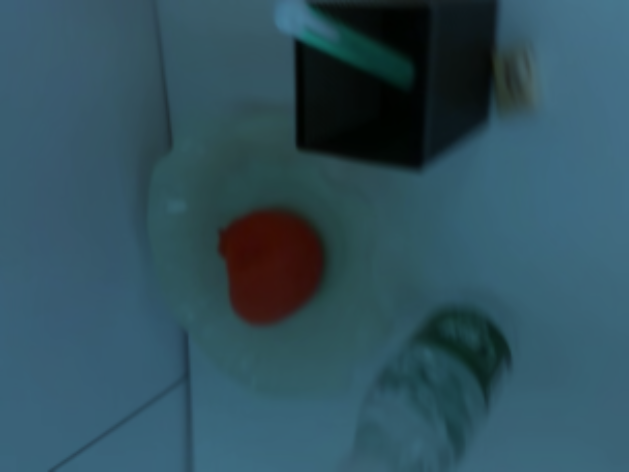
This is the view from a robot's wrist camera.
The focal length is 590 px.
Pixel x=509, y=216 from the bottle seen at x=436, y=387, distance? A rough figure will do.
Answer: 120 mm
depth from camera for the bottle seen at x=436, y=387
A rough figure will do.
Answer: 322 mm
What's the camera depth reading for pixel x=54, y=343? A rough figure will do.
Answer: 450 mm
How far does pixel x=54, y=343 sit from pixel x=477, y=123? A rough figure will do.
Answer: 339 mm
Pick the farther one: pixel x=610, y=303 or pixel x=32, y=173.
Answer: Pixel x=32, y=173
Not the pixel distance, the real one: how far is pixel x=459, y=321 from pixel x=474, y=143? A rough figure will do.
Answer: 112 mm
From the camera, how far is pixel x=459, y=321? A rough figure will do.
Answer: 376 mm
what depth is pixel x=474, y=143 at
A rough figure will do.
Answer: 373 mm
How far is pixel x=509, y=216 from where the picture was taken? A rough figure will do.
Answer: 372 mm
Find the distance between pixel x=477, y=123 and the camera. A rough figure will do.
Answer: 344 mm
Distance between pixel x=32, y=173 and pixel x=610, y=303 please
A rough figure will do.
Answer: 374 mm
